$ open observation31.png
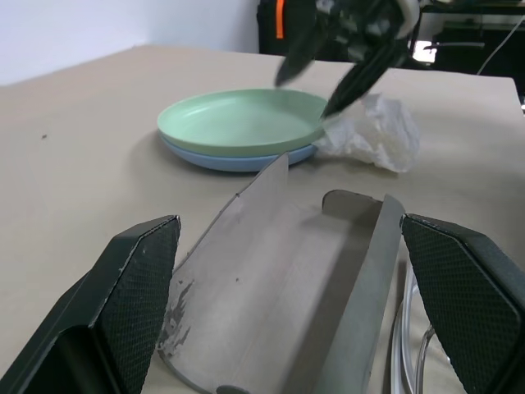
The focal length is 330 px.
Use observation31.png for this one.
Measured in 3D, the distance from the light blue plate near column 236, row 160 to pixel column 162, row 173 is 74 millimeters.
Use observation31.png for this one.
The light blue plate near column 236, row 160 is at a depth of 265 millimeters.
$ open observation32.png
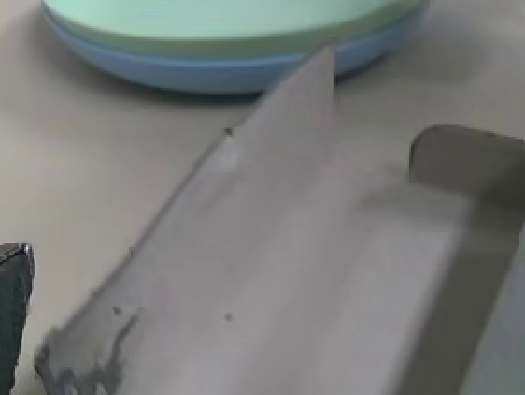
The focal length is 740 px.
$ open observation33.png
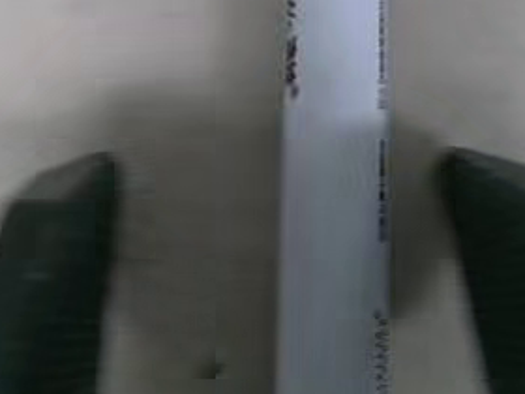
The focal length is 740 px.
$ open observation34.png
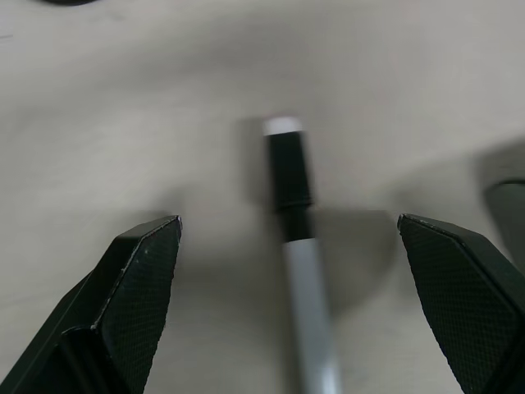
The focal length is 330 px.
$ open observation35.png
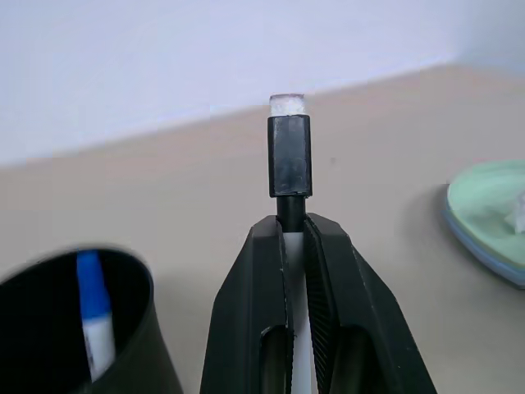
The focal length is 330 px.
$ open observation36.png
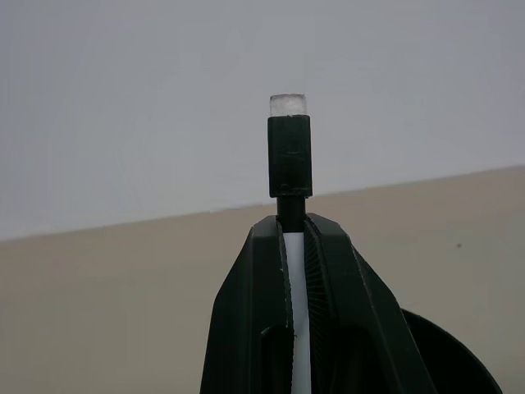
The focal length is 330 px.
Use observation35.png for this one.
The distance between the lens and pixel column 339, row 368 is 64 millimeters.
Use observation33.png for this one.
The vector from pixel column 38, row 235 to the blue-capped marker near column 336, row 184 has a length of 38 millimeters.
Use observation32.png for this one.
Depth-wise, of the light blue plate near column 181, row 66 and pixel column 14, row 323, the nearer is pixel column 14, row 323.
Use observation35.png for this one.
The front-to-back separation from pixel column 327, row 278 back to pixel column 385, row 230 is 218 millimeters.
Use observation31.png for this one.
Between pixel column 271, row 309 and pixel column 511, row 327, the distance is 132 millimeters.
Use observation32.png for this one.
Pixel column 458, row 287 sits 204 millimeters from the camera.
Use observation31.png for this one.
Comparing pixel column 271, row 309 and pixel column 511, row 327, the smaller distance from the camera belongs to pixel column 511, row 327.
